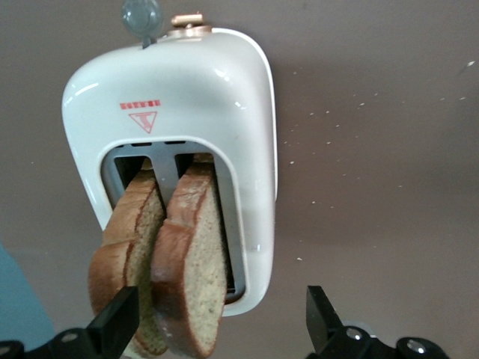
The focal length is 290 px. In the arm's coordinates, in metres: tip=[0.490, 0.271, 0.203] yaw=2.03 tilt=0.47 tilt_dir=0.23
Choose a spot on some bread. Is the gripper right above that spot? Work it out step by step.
Bread: at (188, 273)
Where the gripper would land: (234, 236)
Gap right in the picture ~ -0.018 m
Gap up in the picture ~ 0.016 m (measured in the arm's xy plane; from this camera angle, the point appears below the landing spot)
Picture right, in the arm's axes = (cos(yaw), sin(yaw)) = (cos(2.03), sin(2.03)) = (-0.443, 0.896)
Picture up, in the arm's axes = (-sin(yaw), cos(yaw)) = (-0.896, -0.443)
Move = gap right * picture right + gap up * picture up = -0.018 * (-0.443, 0.896) + 0.016 * (-0.896, -0.443) = (-0.006, -0.023) m
New position = tip + move = (0.490, 0.271) + (-0.006, -0.023) = (0.484, 0.248) m
Distance to move = sqrt((-0.006)**2 + (-0.023)**2) = 0.024 m
Lined up (within 0.02 m)? 0.024 >= 0.02, so no
